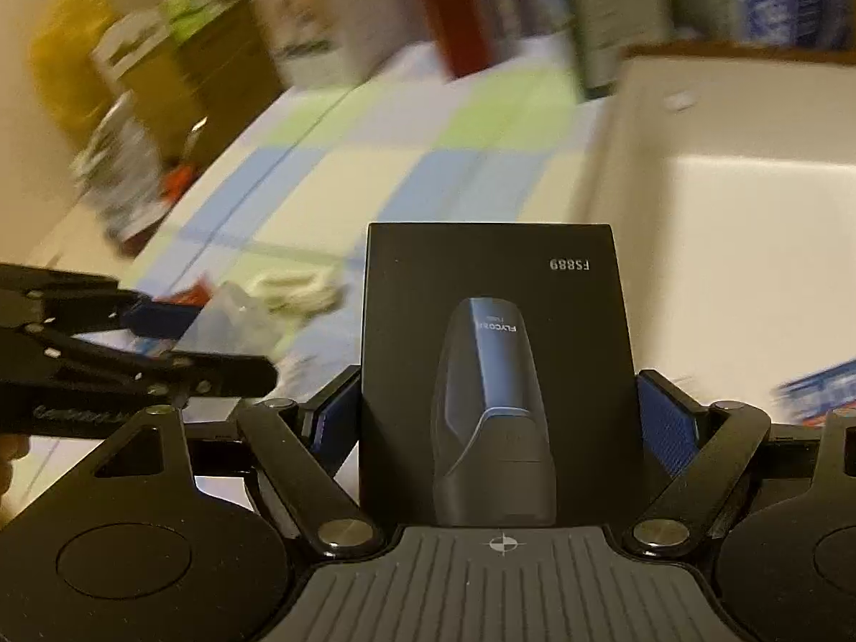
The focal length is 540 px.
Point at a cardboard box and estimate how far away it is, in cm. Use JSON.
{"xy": [533, 323], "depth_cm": 13.5}
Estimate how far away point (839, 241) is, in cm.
37.1
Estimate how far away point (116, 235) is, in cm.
110.1
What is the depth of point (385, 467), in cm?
11.4
